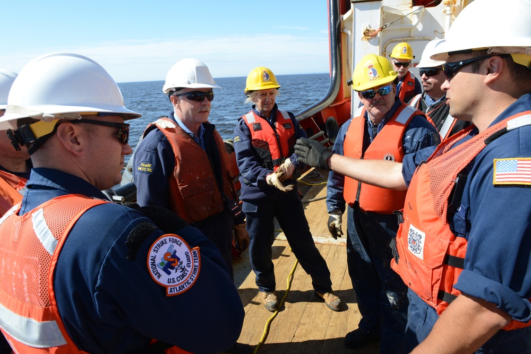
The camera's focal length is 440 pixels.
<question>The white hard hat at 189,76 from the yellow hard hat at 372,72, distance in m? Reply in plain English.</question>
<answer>Going straight from the white hard hat at 189,76 to the yellow hard hat at 372,72 covers 0.88 meters.</answer>
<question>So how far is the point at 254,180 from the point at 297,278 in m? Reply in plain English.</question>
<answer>The distance from the point at 254,180 to the point at 297,278 is 0.69 meters.</answer>
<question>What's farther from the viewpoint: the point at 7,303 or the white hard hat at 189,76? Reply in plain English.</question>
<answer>Looking at the point at 7,303 and the white hard hat at 189,76, the one further back is the white hard hat at 189,76.</answer>
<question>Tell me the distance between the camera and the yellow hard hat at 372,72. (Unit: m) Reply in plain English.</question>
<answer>The depth of the yellow hard hat at 372,72 is 2.12 meters.</answer>
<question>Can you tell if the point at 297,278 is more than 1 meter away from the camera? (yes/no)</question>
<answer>Yes</answer>
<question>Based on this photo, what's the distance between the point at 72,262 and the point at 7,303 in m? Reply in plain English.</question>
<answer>Straight-line distance, the point at 72,262 to the point at 7,303: 0.22 meters.</answer>
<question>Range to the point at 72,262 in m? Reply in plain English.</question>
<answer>Measured from the camera, the point at 72,262 is 1.05 meters away.</answer>
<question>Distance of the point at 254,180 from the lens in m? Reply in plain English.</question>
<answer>From the viewpoint of this photo, the point at 254,180 is 2.42 meters away.</answer>
